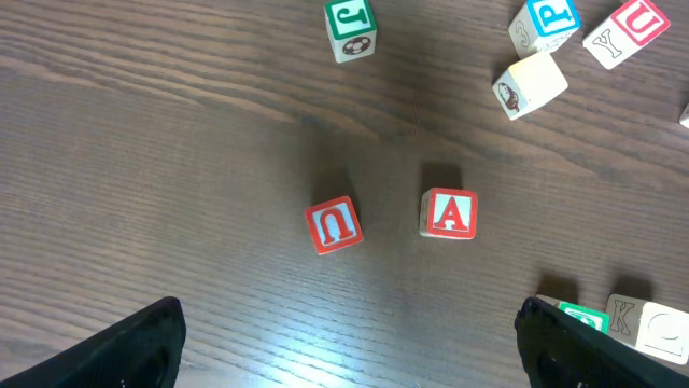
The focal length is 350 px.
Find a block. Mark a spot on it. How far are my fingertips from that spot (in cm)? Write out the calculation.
Where the fingertips would meet: at (343, 318), depth ≈ 9.5 cm
Block: at (331, 216), depth ≈ 21.8 cm
Forward = object depth − fingertip depth = 21.8 − 9.5 = 12.3 cm
Right of the fingertips ≈ -0.9 cm
Down from the fingertips ≈ -2.0 cm
Distance = √(forward² + right² + down²) = √(12.3² + (-0.9)² + (-2.0)²) = 12.5 cm
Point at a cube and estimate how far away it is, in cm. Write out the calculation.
Position in the image: (350, 22)
Edges: (329, 34), (375, 22)
Size in pixels = √((375 − 329)² + (34 − 22)²) = 48 px
Actual size ≈ 3.2 cm
Distance from the camera = focal length × actual size / size in pixels = 350 × 3.2 / 48 = 23.3 cm
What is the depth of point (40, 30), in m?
0.273
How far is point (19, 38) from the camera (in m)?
0.272
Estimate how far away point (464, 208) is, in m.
0.217
